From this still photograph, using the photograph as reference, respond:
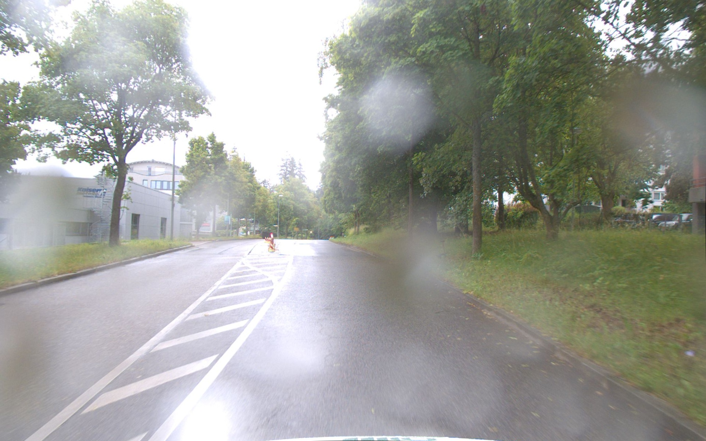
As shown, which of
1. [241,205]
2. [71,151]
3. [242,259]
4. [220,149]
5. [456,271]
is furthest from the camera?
[241,205]

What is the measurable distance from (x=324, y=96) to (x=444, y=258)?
1276cm

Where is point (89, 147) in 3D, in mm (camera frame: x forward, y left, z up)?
(23982, 10859, 2669)

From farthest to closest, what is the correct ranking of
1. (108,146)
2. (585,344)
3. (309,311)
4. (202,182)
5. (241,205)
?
(241,205), (202,182), (108,146), (309,311), (585,344)

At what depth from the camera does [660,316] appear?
7.57 m

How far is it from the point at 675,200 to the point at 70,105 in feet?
186

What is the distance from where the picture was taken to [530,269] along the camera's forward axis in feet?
43.5

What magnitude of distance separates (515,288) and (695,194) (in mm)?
27998

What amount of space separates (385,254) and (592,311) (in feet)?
55.8

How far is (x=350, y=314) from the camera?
31.4ft

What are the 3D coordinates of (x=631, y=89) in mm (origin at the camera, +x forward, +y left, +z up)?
(14153, -6502, 2893)

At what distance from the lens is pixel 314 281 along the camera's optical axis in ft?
46.5

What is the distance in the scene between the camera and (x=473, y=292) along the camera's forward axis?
1154cm

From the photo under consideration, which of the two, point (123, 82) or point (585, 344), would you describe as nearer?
point (585, 344)

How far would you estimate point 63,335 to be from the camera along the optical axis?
7466mm

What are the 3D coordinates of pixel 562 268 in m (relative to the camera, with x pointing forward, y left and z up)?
(12.64, -4.34, -1.04)

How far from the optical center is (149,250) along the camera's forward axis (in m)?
23.5

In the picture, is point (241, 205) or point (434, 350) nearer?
point (434, 350)

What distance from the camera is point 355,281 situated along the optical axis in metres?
14.4

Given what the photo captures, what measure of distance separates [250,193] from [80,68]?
51.3m

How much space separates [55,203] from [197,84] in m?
34.8

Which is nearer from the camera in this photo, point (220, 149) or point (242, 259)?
point (242, 259)

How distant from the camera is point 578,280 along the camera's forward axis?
37.6 feet
